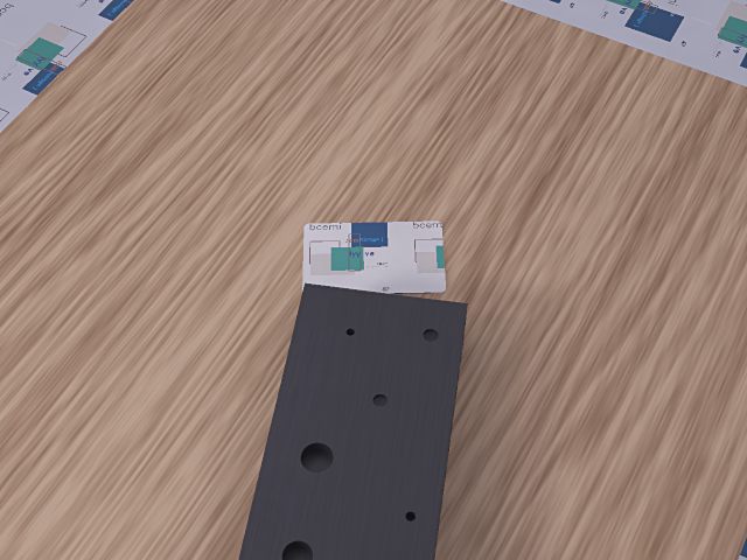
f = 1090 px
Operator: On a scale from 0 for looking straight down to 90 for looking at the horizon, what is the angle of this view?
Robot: 35°
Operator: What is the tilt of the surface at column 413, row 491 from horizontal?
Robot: 0°
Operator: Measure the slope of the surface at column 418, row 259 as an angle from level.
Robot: 0°
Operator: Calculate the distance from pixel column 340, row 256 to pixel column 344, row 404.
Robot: 0.13m
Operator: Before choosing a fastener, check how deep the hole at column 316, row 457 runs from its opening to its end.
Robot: 0.01m
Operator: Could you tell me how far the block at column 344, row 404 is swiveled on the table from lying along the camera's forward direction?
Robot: 10°
